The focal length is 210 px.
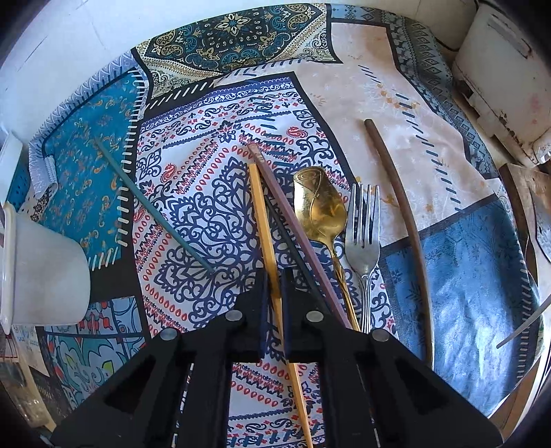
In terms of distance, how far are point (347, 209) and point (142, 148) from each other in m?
0.185

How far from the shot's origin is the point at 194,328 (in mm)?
117

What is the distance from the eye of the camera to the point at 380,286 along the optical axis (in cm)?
12.2

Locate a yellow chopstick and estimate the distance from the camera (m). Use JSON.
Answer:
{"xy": [265, 224], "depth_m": 0.131}

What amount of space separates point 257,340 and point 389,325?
9.6 centimetres

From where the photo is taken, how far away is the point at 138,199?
5.59 inches

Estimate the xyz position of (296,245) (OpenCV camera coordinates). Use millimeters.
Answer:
(13, 15, 132)

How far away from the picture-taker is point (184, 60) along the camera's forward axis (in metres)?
0.185

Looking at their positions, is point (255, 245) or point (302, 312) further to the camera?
point (255, 245)

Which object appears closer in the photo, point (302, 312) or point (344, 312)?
point (302, 312)

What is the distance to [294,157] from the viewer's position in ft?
0.490

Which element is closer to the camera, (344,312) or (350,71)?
(344,312)

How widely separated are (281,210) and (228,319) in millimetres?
79

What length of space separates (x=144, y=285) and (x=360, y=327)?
5.87 inches

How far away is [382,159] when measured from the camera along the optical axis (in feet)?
0.481

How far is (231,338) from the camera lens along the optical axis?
71 mm

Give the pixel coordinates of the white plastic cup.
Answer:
(41, 272)

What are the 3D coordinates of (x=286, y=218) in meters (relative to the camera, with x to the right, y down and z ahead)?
(0.007, -0.002, 0.133)

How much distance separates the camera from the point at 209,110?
0.169 metres
